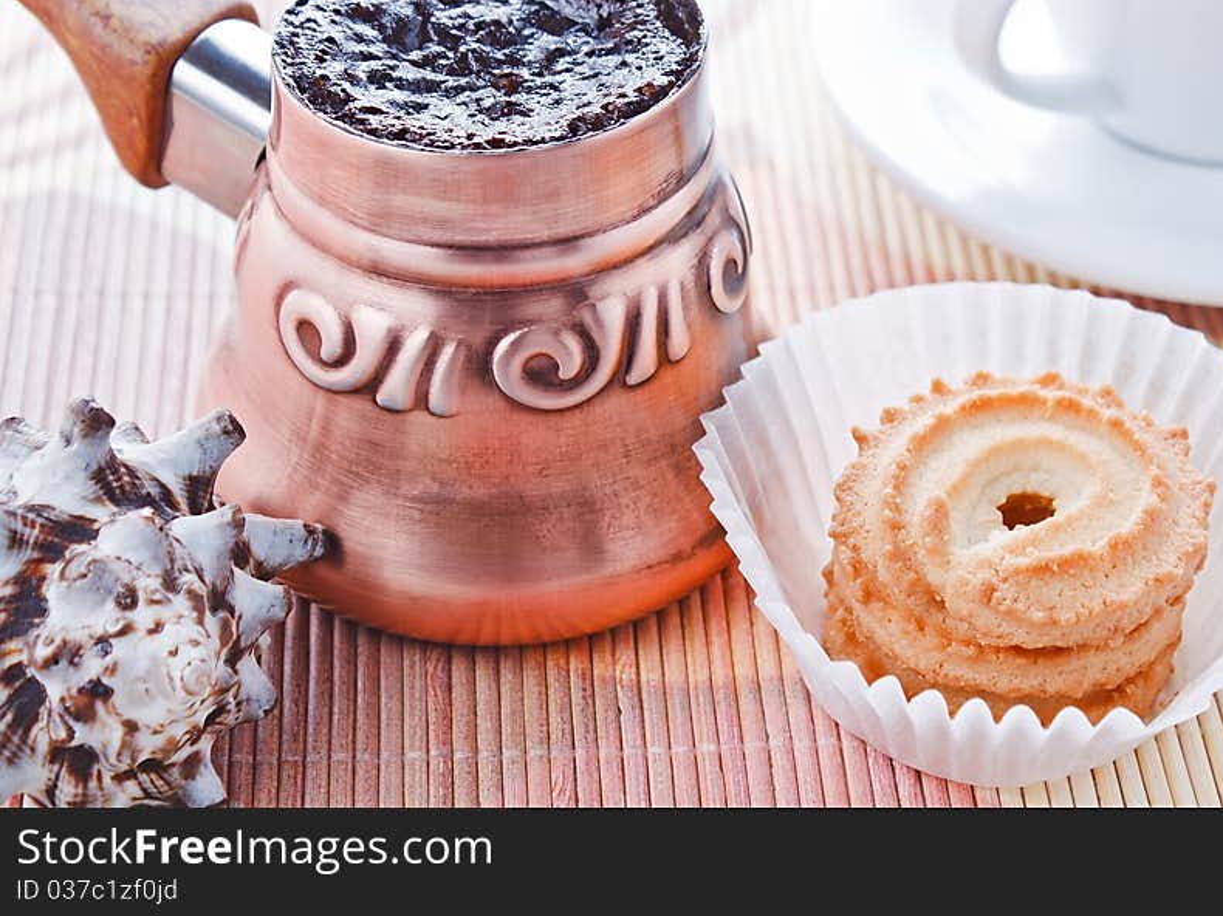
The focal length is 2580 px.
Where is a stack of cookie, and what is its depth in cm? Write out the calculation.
Location: (1016, 546)
Opposite edges: (833, 553), (1205, 543)
Size in pixels = √((1205 - 833)² + (553 - 543)²) = 372 px
Physical size ≈ 4.5 cm
Distance from the camera = focal length × physical size / size in pixels = 2580 × 4.5 / 372 = 31.2 cm
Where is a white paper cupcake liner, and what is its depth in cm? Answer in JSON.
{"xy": [1002, 339], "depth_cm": 35.5}
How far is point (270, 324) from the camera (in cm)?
31.7
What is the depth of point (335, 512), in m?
0.318
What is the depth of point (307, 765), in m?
0.315
